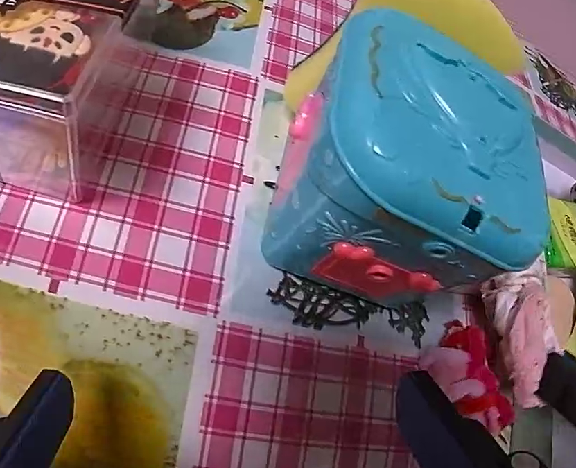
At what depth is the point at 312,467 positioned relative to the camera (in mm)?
146

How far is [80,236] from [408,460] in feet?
0.54

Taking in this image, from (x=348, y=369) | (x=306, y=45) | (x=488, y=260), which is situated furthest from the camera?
(x=306, y=45)

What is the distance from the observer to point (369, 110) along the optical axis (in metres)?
0.10

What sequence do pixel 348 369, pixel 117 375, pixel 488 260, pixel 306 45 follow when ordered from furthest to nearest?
pixel 306 45 > pixel 348 369 > pixel 117 375 > pixel 488 260

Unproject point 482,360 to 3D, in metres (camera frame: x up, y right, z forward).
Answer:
(-0.053, 0.086, 0.166)

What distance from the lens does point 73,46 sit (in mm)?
108

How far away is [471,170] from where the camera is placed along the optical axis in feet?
0.35

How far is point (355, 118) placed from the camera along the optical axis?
0.10 m

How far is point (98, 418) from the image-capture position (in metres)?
0.12

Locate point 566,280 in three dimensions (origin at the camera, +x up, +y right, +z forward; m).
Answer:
(-0.027, 0.183, 0.233)

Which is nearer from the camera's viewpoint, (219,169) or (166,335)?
(166,335)

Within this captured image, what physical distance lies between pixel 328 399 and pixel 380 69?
121mm

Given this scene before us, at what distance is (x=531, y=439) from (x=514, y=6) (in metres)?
0.54

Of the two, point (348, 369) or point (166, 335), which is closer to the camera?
point (166, 335)

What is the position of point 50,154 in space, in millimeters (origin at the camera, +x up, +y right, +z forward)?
(27, -76, 121)

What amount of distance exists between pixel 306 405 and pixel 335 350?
26 mm

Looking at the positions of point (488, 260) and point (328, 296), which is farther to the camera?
point (328, 296)

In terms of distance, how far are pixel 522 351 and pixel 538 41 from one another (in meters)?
0.48

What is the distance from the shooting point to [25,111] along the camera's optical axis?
4.02 inches

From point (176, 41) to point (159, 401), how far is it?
17.1 cm

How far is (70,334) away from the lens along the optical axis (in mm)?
131

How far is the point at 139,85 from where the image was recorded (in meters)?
0.18
